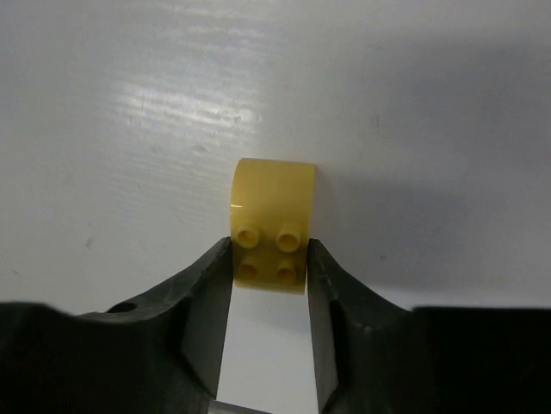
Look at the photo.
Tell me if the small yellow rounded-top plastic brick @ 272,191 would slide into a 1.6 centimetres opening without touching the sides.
No.
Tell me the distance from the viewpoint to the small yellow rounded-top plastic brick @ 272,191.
4.9 inches or so.
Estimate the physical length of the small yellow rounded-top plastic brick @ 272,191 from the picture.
2.0 inches end to end.
